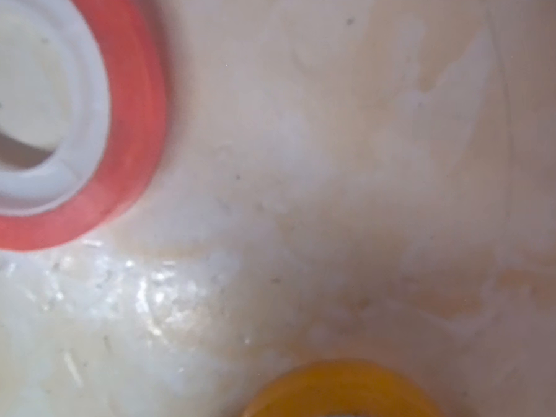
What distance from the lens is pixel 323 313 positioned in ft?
0.285

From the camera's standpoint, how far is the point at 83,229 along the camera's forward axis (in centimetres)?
8.3

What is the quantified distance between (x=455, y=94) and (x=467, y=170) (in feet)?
0.045

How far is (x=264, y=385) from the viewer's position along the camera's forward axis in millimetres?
91

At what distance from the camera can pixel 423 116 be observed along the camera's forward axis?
7.8 cm

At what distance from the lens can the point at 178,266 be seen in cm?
8.9

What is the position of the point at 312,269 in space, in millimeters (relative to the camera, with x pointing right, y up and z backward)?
(8, -12, -86)

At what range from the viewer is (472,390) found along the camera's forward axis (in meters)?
0.085

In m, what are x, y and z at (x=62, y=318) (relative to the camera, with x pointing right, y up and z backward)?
(-0.045, -0.022, -0.094)

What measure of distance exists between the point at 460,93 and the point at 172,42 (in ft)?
0.177

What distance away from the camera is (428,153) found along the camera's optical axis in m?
0.079

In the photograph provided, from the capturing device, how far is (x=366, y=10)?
77 millimetres

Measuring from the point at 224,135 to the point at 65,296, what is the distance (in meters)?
0.047

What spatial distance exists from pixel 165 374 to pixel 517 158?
85mm

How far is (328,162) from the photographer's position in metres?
0.082

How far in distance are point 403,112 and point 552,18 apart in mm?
31

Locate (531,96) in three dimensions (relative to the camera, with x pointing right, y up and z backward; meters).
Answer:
(0.048, 0.020, -0.075)

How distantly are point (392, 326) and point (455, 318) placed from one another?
0.54 inches
